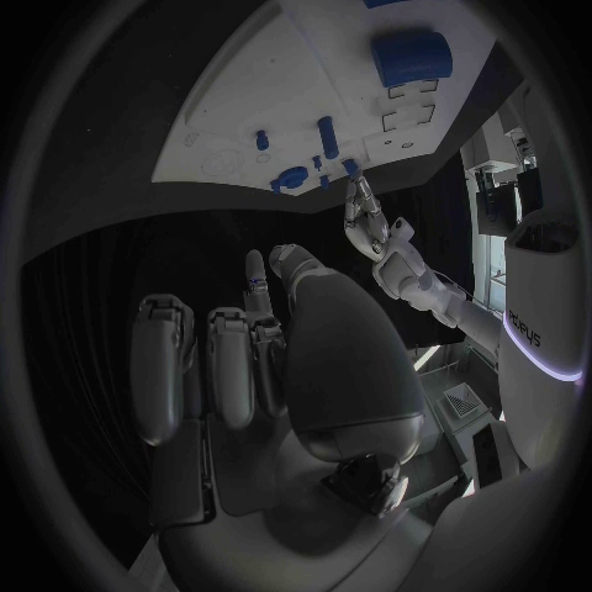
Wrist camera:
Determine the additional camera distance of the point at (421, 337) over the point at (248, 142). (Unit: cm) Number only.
100.6
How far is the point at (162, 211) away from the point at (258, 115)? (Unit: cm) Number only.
26.4
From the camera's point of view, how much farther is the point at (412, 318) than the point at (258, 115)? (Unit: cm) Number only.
99.9
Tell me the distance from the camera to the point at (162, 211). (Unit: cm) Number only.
25.1
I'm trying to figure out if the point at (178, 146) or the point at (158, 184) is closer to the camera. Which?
point at (178, 146)
